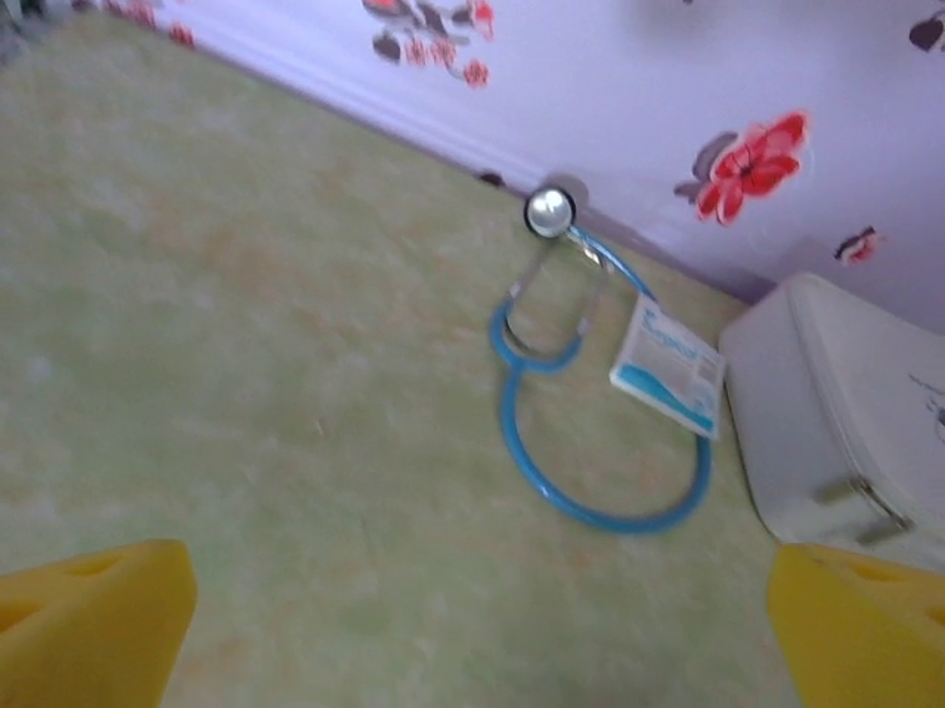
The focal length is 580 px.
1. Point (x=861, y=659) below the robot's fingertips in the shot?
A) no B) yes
B)
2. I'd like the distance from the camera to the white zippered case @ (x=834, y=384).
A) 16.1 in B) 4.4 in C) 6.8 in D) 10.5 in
A)
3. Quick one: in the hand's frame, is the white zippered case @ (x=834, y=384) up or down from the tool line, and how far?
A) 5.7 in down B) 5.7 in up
A)
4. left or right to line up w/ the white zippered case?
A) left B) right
B)
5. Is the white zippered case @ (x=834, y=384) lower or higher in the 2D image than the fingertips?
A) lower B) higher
B)
